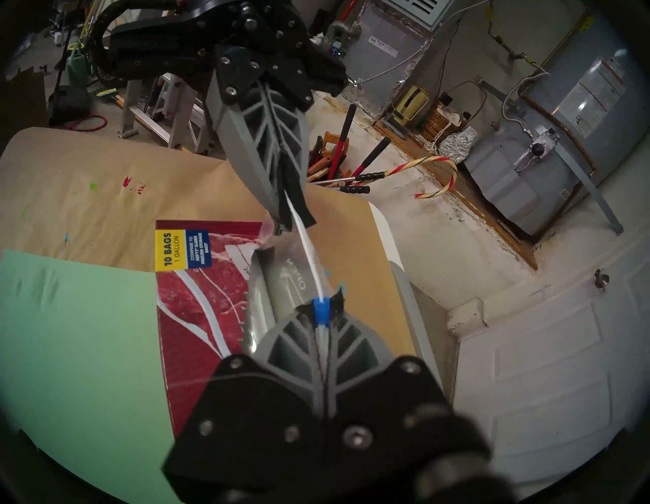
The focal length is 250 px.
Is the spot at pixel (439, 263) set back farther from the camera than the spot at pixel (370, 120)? Yes.
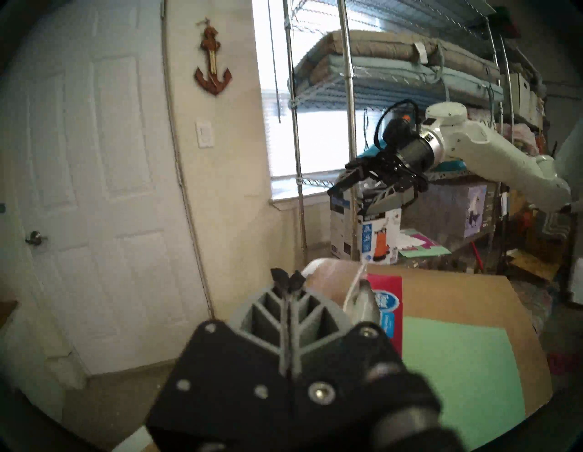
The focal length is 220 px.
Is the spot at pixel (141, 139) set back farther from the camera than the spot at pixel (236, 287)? No.
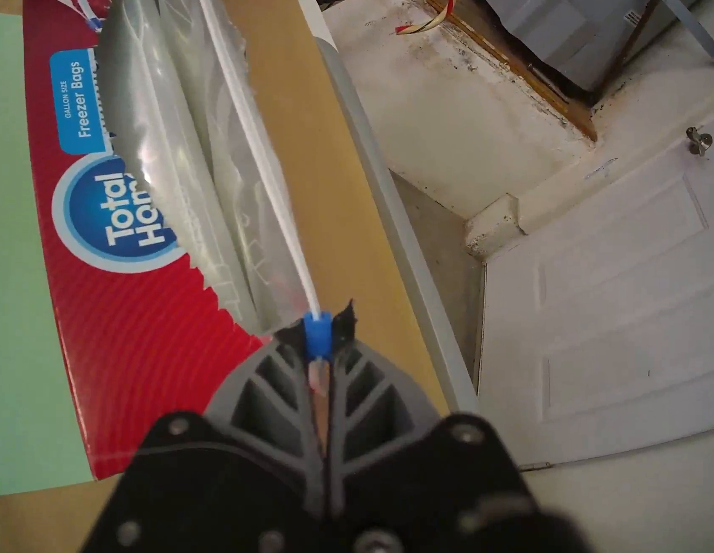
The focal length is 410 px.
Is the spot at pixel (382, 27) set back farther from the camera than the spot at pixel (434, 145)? No.
